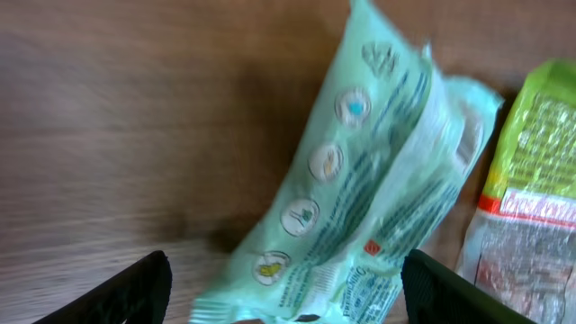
Input: tool tip to the packet @ <517, 261>, distance please
Tell me briefly.
Output: Distance from the fingertips to the packet @ <517, 261>: 12.6 cm.
